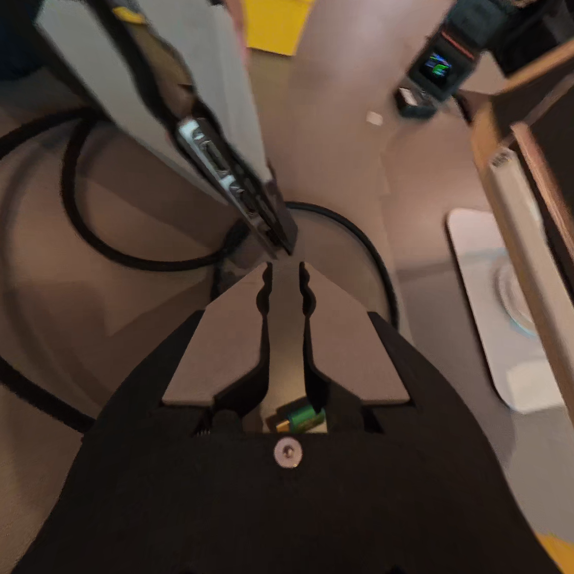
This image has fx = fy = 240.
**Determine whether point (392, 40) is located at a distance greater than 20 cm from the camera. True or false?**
true

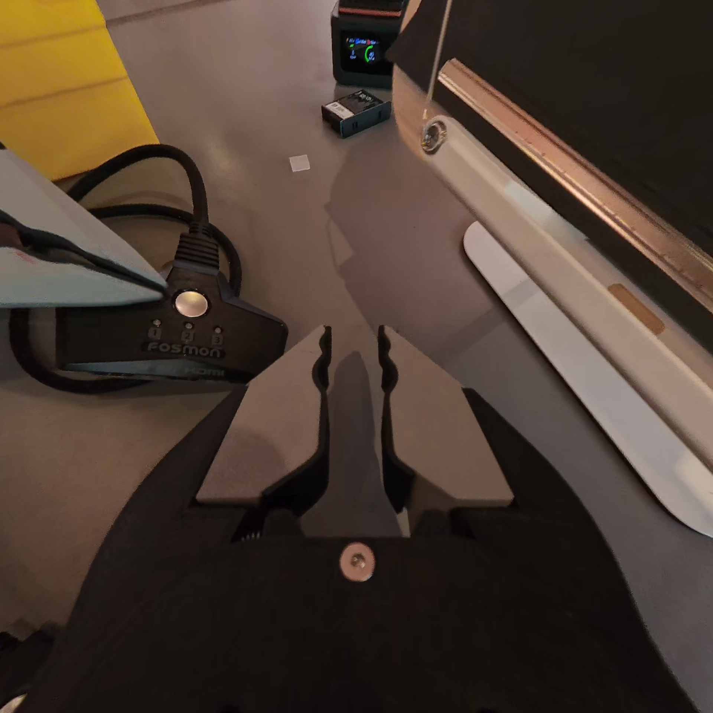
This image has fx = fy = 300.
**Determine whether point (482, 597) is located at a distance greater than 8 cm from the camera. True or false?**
false

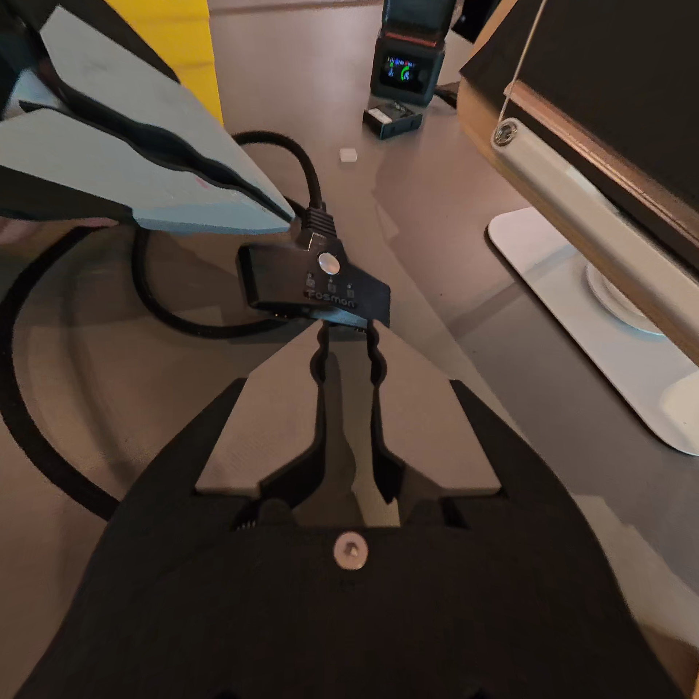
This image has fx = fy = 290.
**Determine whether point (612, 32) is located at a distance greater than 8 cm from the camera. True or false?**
true

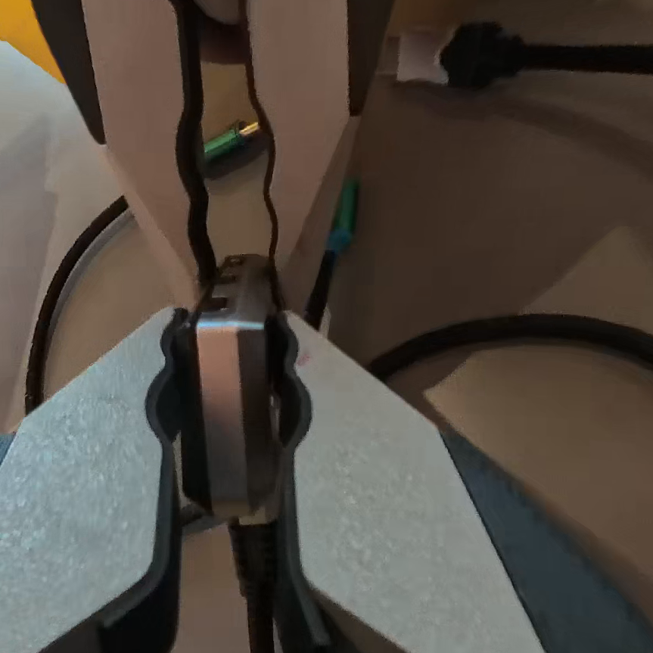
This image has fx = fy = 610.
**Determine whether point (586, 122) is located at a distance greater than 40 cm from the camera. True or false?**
false

